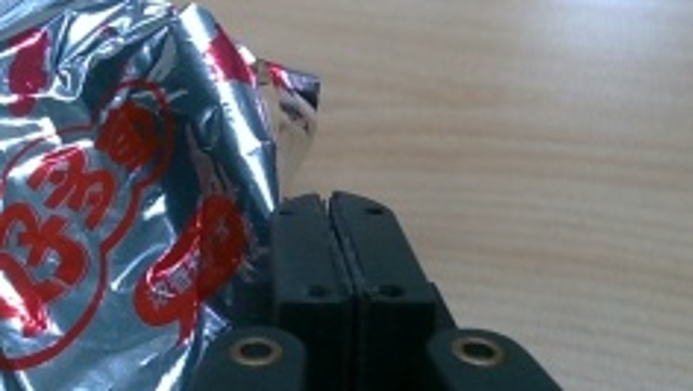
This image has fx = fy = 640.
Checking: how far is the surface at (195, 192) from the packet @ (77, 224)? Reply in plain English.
~2.6 cm
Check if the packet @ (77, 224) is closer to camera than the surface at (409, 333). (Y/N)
N
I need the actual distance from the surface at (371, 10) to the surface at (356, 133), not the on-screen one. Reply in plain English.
They're about 7.1 cm apart.
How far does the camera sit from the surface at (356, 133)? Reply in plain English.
Roughly 22.0 cm from the viewpoint.
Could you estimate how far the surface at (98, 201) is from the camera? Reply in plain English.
I'd estimate 13.3 cm.
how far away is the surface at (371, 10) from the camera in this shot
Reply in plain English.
Roughly 26.5 cm.
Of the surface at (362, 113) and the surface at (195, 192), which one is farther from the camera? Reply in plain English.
Probably the surface at (362, 113).
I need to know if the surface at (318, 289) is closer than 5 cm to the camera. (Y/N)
N
